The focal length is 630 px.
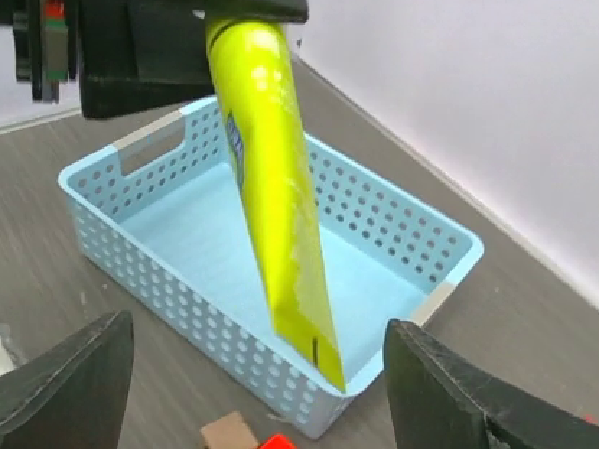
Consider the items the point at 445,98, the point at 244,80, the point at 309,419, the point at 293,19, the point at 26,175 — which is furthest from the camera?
the point at 445,98

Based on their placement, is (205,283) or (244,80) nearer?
(244,80)

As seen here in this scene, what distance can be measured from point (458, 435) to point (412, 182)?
62.3 cm

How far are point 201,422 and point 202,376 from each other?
0.039 metres

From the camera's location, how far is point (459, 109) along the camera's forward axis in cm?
69.5

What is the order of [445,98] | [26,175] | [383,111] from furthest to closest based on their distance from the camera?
[383,111] → [445,98] → [26,175]

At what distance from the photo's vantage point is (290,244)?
160 millimetres

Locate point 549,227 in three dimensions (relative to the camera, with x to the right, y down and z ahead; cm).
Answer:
(25.3, 0.4, 64.9)

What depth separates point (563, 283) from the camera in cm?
62.4

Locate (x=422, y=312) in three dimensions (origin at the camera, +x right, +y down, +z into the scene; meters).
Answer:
(0.088, 0.064, 0.454)

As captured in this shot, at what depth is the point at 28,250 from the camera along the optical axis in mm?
539

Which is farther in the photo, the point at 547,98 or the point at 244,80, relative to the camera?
the point at 547,98

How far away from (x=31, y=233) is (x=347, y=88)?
446 millimetres

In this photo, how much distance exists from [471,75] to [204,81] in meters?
0.489

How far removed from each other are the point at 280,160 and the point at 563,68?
494 mm

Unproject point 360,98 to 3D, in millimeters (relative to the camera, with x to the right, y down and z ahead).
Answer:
(76, -159, 811)

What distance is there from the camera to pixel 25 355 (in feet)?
1.515

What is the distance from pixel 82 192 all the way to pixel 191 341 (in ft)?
0.510

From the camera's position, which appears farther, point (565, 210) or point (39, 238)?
point (565, 210)

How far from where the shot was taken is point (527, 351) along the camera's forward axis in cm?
55.1

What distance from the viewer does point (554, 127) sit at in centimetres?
61.4

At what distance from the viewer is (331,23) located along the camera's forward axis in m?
0.813

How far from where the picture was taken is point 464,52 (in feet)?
2.197
